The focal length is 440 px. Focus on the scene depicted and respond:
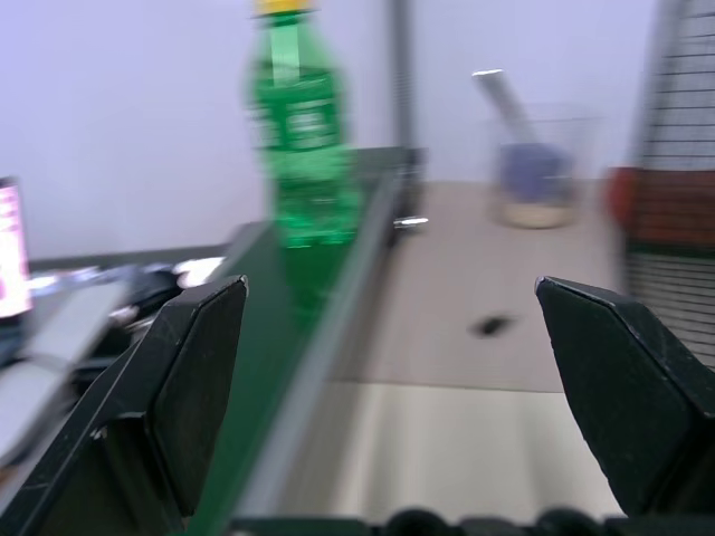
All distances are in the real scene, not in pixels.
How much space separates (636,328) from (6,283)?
0.618m

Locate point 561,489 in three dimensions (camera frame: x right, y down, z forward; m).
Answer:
(0.101, 0.109, 0.215)

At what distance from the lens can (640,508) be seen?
0.224ft

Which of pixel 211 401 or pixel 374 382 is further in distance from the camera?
pixel 374 382

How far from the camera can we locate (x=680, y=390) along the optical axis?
6.2 centimetres

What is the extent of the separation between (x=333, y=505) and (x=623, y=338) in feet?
0.631

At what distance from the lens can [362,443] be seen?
10.04 inches

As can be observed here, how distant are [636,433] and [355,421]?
21.6 centimetres

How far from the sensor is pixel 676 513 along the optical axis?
6.3 cm

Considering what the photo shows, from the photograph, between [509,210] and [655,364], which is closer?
[655,364]

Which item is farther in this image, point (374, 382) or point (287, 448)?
point (374, 382)

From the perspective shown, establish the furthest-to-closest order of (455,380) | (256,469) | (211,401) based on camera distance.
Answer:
(455,380) → (256,469) → (211,401)

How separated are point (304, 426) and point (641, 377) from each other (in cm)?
14.4

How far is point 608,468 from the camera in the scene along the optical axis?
7.7 cm

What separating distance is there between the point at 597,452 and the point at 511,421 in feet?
0.623

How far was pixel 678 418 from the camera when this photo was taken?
0.062 metres

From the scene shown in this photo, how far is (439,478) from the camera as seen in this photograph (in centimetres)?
22.9

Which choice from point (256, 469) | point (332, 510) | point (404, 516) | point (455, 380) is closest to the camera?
point (404, 516)

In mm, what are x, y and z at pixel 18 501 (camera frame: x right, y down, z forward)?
(-40, 27, 51)

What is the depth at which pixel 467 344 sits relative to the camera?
0.321 meters

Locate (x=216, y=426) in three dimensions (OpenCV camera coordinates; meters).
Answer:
(-0.026, 0.029, 0.080)

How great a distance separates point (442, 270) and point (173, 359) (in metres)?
0.372

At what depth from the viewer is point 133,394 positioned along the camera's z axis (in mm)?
61
